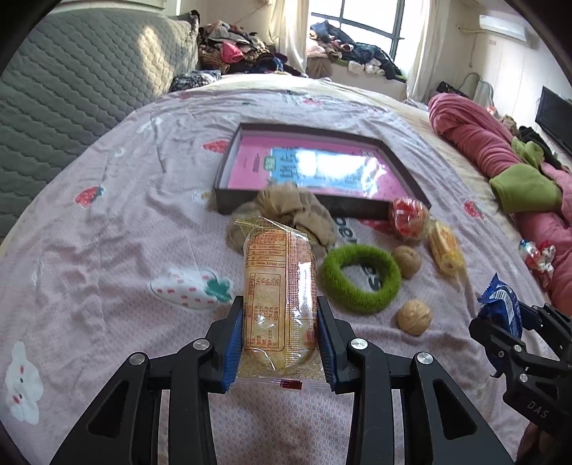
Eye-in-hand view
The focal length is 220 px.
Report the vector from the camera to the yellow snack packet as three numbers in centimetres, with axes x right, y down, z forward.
[-0.2, 2.5, 10.7]
